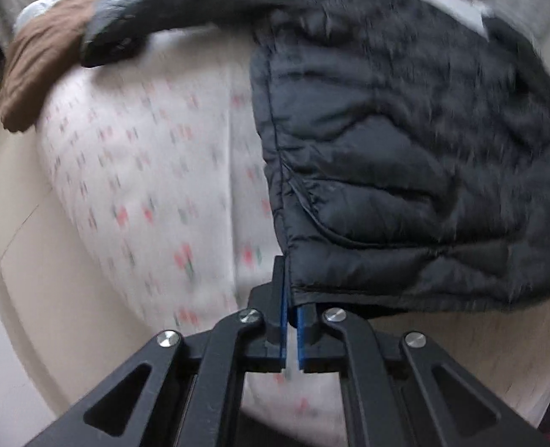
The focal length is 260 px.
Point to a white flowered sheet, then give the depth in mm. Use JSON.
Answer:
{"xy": [139, 170], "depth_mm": 196}

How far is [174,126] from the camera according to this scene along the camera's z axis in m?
0.215

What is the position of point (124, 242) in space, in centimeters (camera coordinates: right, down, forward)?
(-11.6, 1.7, 17.5)

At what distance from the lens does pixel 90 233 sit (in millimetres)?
176

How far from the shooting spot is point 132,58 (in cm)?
25.1

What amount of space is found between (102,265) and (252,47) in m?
0.293

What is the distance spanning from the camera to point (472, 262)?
0.149 meters

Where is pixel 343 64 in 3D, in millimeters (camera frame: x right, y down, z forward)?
(70, -164, 224)

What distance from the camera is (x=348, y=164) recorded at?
172mm

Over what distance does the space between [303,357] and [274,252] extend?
117 millimetres

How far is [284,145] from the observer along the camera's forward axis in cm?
18.1

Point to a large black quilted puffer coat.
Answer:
[418, 145]

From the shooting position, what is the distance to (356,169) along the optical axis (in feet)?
0.563

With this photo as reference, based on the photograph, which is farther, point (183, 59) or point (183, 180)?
point (183, 59)

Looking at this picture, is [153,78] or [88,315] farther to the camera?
[153,78]

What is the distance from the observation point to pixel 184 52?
257mm

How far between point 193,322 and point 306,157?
0.454 feet

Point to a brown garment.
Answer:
(42, 60)

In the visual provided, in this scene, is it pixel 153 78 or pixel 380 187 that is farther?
pixel 153 78
